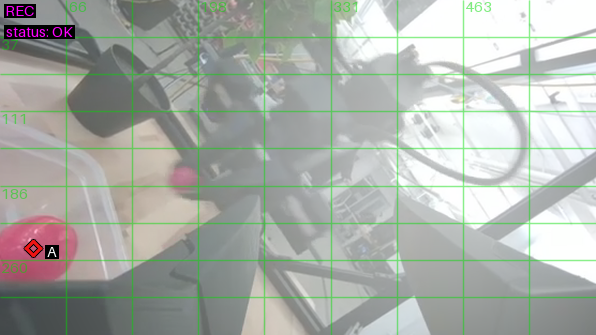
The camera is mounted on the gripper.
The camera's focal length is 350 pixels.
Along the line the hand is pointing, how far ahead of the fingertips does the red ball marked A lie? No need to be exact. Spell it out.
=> eleven centimetres
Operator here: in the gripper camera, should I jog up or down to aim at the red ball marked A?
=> down
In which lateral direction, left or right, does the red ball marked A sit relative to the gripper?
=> left
